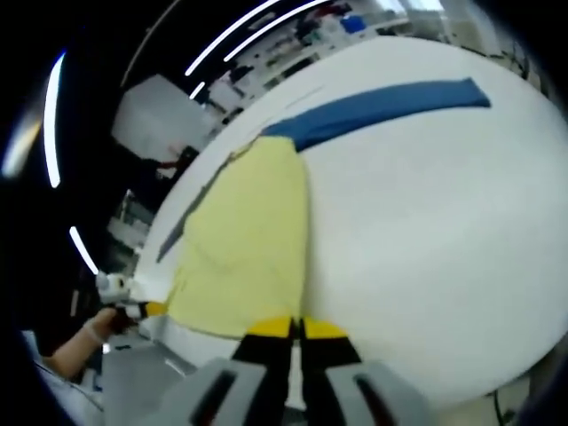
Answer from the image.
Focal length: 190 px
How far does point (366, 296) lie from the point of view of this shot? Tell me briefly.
It's 11.1 centimetres away.

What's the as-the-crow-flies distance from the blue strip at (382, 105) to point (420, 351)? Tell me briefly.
About 27.1 centimetres.

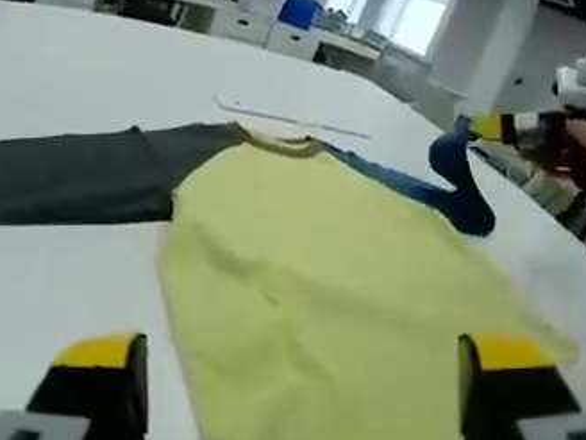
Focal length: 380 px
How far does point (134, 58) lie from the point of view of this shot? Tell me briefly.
It's 59.4 centimetres away.

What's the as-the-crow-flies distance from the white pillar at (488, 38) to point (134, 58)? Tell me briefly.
About 442.9 centimetres.

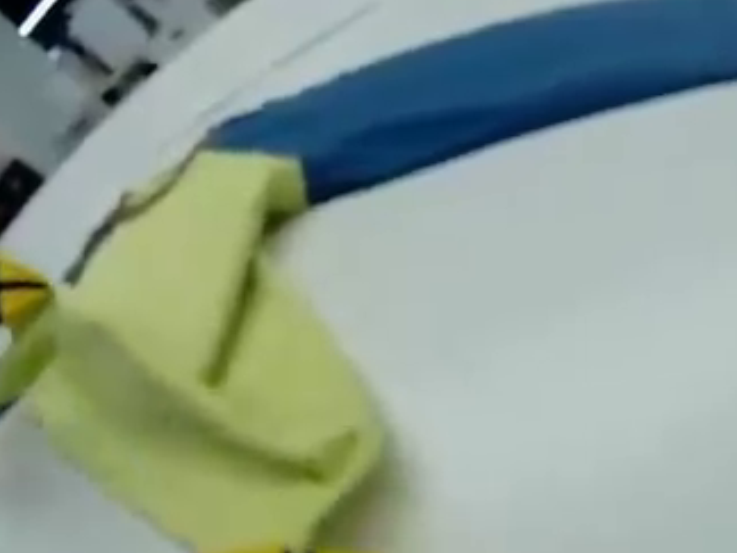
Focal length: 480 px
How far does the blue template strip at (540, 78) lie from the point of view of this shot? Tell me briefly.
It's 20.5 centimetres away.

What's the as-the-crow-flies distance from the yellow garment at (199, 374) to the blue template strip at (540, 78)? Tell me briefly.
About 20.9 centimetres.

